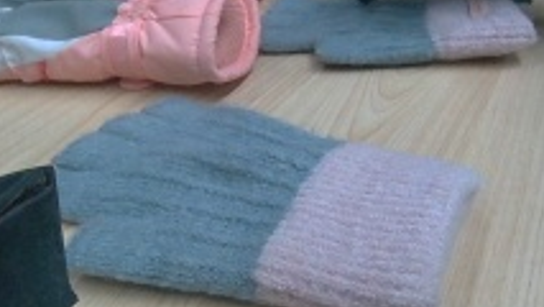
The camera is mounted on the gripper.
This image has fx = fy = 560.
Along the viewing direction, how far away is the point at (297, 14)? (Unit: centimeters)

About 36.5 centimeters.

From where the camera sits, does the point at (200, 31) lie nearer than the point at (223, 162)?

No.

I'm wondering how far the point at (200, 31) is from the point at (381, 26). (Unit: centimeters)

Close to 11.9 centimeters.

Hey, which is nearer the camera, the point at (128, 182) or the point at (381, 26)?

The point at (128, 182) sits closer.

